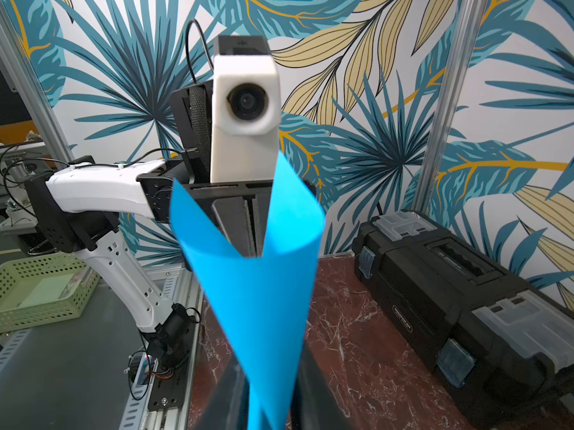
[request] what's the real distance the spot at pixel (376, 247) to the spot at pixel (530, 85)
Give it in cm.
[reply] 41.9
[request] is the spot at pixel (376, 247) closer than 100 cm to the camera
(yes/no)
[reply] yes
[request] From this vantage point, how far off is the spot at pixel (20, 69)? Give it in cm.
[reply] 46.6
